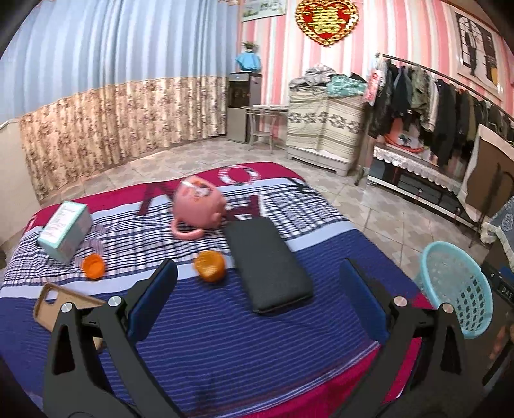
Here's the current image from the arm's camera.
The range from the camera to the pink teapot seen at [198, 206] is 28 cm.
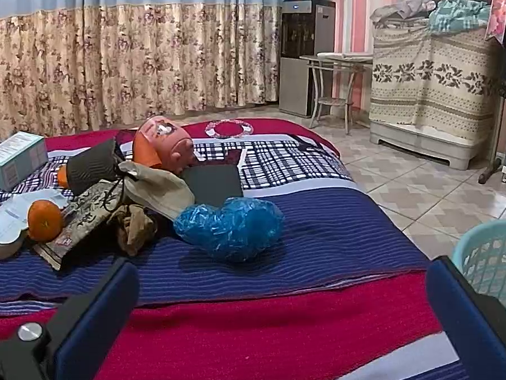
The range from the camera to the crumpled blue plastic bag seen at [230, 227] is 30 cm.
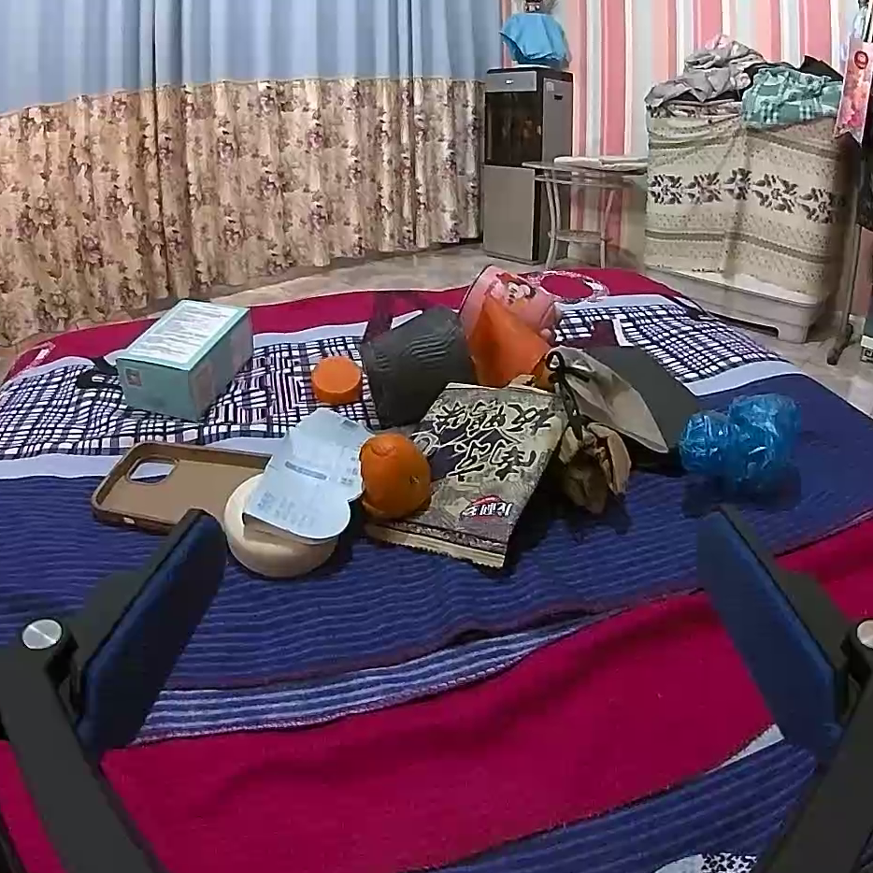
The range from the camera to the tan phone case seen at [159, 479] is 33 cm.
